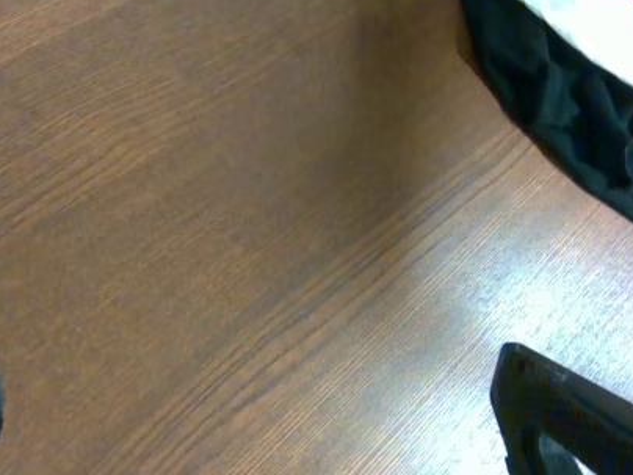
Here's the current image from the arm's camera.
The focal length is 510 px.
Quick one: fingertip distance to the black garment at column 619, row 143? A rough figure will do. Spell it out.
Four hundred thirty-eight millimetres

